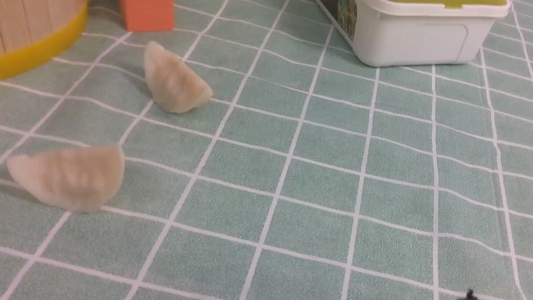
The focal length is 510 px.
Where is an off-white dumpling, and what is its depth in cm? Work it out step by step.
Position in the image: (71, 178)
Edges: (22, 186), (123, 175)
Apparent size = √((123 − 22)² + (186 − 175)²) = 102 px
Real size ≈ 5.2 cm
Distance from the camera = focal length × real size / apparent size = 510 × 5.2 / 102 = 26.0 cm
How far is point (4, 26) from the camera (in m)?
0.313
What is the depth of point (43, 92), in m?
0.325
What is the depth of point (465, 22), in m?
0.427
